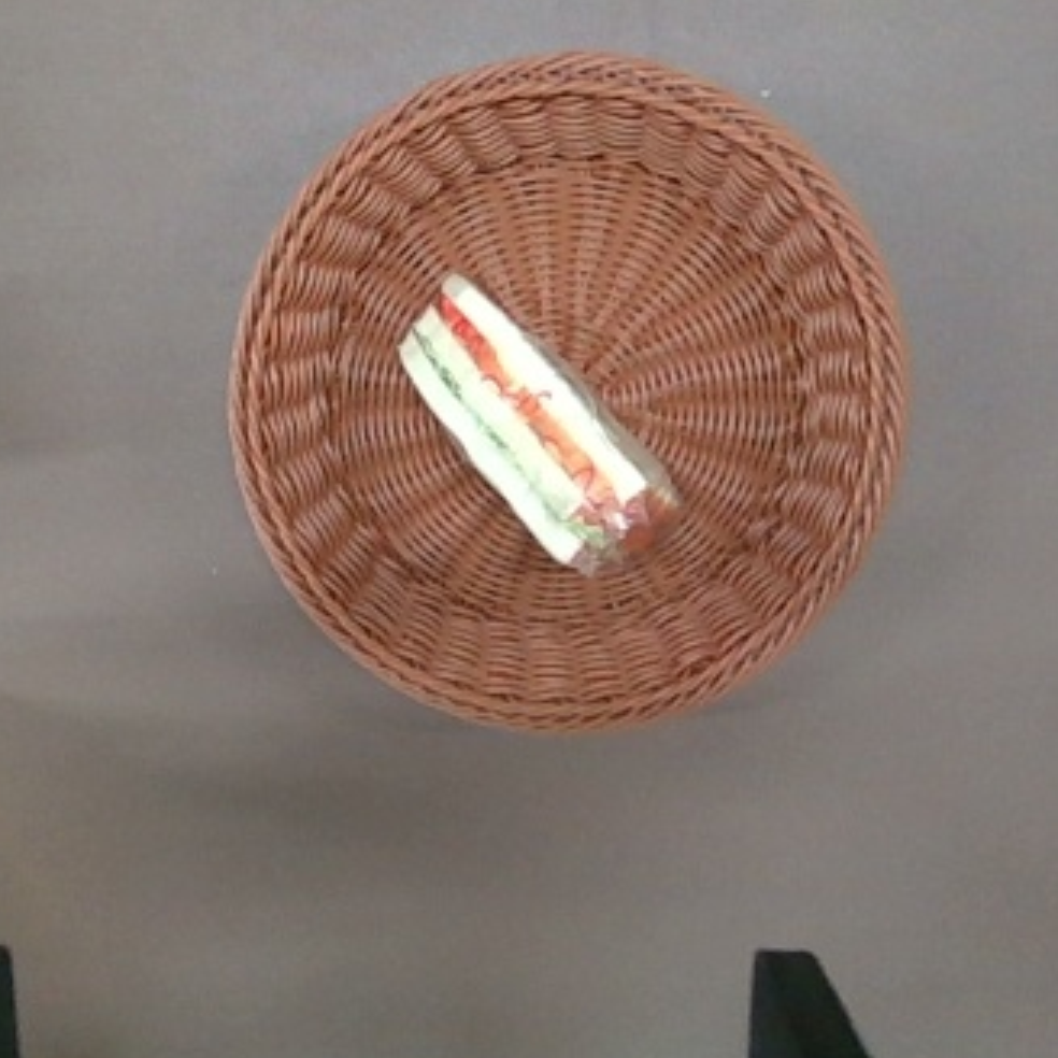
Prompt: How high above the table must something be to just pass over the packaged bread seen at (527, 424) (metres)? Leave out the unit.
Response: 0.133

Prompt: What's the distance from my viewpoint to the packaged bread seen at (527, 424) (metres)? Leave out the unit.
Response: 0.504

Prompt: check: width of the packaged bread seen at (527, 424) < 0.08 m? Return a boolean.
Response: true

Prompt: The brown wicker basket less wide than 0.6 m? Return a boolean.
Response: true

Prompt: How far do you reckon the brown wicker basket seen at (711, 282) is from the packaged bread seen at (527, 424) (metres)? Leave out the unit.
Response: 0.129

